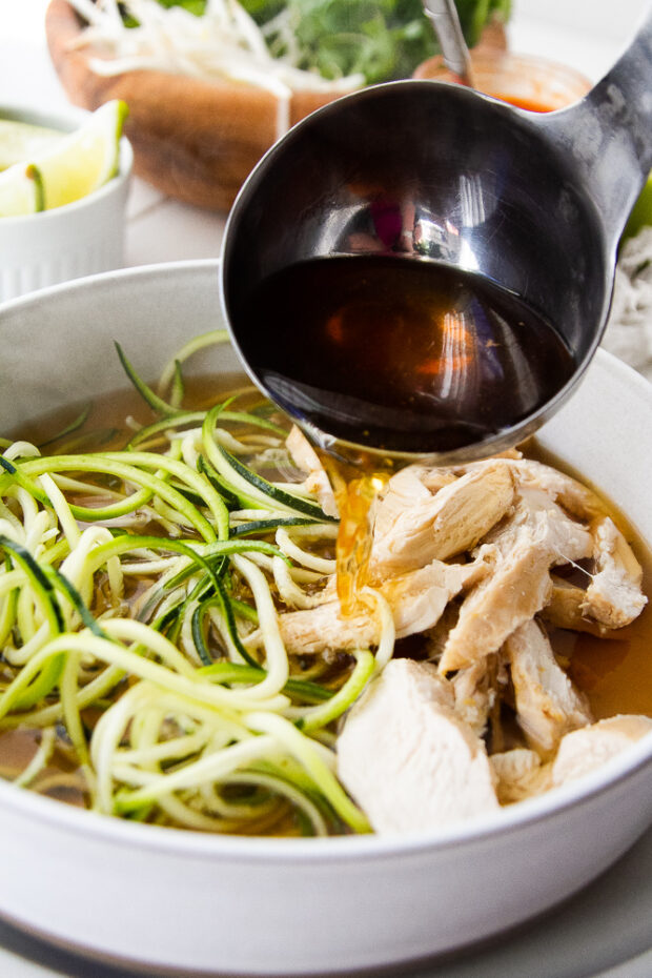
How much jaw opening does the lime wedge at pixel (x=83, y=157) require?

21 millimetres

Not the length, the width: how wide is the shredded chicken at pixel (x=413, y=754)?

32 millimetres

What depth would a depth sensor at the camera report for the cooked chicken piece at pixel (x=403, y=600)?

396 millimetres

